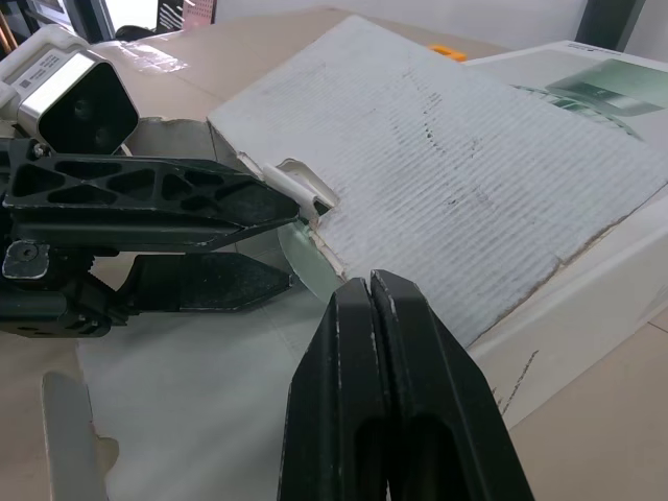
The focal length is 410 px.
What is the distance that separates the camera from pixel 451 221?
11.4cm

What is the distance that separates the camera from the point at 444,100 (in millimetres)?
144

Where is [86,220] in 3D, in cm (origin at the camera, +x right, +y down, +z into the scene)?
(-6.8, -0.9, 11.3)

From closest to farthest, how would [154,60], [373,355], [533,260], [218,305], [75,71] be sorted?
[373,355] → [533,260] → [75,71] → [218,305] → [154,60]

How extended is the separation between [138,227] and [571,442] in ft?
0.53

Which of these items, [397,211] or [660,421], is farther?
[660,421]

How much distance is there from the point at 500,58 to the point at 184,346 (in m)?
0.23

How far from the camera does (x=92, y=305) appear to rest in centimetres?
15.0

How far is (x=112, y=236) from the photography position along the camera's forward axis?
116 mm

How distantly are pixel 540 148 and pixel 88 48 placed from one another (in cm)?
16.0

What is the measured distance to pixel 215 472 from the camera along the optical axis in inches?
5.58

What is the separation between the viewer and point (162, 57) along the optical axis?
0.52 metres

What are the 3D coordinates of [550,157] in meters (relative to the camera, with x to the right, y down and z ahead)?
(0.064, -0.028, 0.119)

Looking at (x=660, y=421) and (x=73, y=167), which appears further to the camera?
(x=660, y=421)

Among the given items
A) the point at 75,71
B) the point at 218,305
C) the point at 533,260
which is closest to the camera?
the point at 533,260

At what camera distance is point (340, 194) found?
129mm

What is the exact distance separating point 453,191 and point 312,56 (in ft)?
0.32

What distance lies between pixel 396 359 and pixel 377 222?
61 millimetres

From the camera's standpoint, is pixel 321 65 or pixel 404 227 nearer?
pixel 404 227

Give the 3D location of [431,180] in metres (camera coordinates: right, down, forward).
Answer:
(0.030, -0.022, 0.125)

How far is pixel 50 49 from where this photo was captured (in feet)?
0.47

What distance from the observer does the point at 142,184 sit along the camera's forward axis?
0.382 ft

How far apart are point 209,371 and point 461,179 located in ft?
0.41
